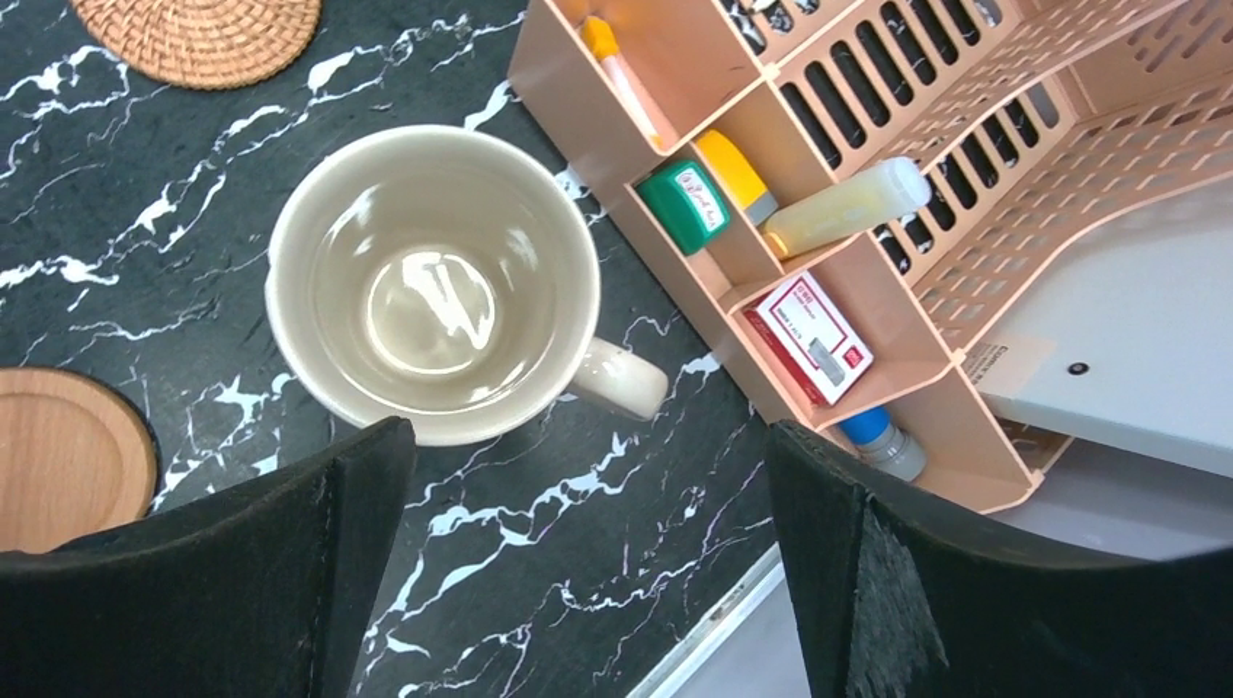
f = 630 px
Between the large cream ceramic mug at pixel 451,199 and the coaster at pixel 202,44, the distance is 7 in.
